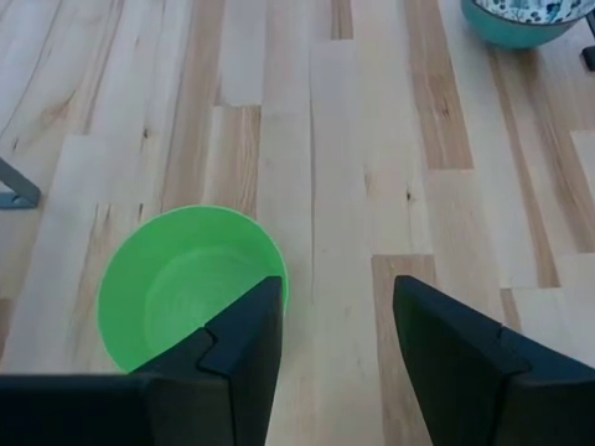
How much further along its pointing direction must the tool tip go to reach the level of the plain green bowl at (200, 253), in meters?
0.179 meters.

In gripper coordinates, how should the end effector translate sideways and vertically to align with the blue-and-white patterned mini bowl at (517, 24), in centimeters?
16.2 centimeters right; 10.0 centimeters up.

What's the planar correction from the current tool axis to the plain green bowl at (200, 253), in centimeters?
8.8 centimeters left; 6.6 centimeters down.

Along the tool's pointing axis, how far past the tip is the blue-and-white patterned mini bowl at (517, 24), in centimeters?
26.3 centimeters.

